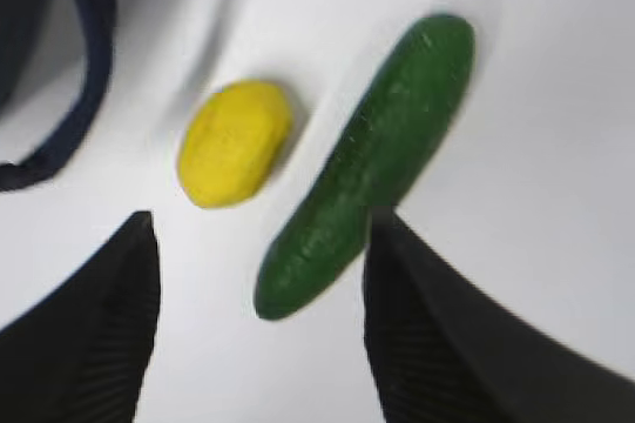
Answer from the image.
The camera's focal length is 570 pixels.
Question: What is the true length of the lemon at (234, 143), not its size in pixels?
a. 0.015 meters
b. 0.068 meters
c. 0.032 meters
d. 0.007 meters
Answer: b. 0.068 meters

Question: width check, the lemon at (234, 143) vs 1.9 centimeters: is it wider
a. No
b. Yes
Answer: b. Yes

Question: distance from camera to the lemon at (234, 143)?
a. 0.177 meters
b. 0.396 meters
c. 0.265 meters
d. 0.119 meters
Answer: c. 0.265 meters

